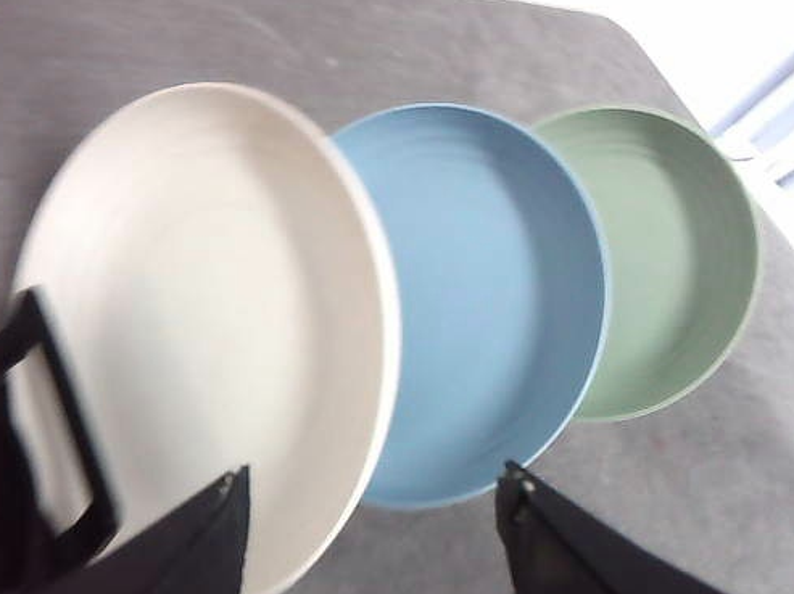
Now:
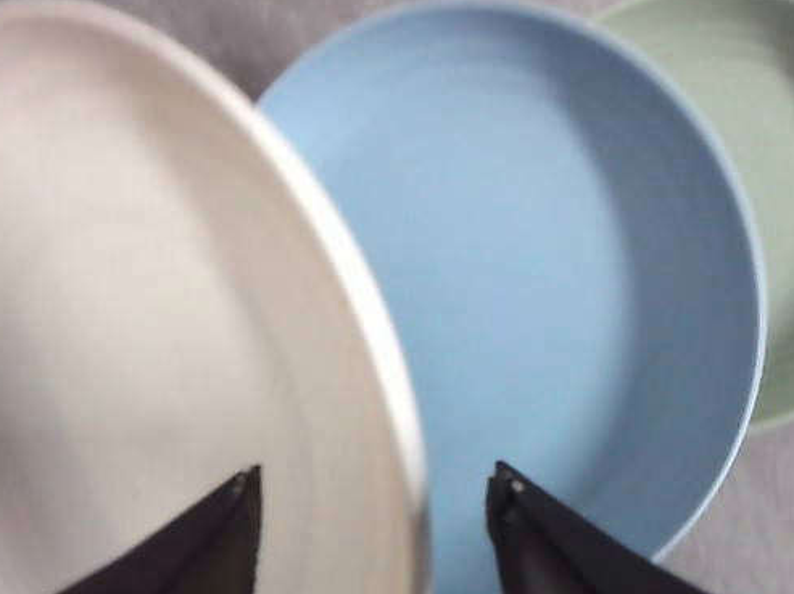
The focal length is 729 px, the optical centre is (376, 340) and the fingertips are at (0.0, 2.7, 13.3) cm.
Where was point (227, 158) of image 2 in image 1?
[315, 182]
